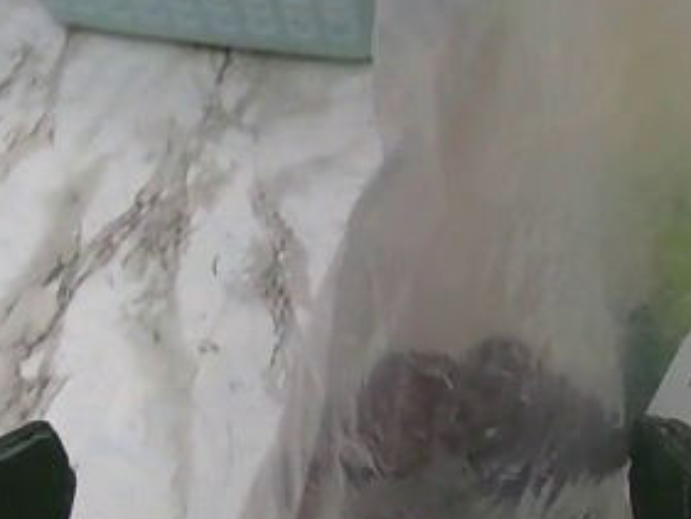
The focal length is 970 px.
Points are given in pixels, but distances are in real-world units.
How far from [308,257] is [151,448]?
113mm

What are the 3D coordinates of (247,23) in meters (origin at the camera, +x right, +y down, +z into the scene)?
(-0.051, -0.124, 0.522)

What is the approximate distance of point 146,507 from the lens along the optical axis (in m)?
0.38

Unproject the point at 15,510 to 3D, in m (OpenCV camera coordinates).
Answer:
(-0.043, 0.033, 0.127)

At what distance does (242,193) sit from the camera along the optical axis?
48.0 cm

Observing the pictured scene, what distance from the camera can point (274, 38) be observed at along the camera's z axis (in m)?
0.53

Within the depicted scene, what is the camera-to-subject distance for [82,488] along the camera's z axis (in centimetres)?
38.5

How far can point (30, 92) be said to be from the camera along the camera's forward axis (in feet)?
1.82

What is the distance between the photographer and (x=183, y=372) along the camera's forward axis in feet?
1.36

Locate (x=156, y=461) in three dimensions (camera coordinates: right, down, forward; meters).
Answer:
(-0.076, 0.081, 0.388)

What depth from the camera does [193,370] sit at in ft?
1.36

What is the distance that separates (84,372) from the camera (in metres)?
0.42

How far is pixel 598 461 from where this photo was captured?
14.4cm

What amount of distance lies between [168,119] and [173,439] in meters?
0.20
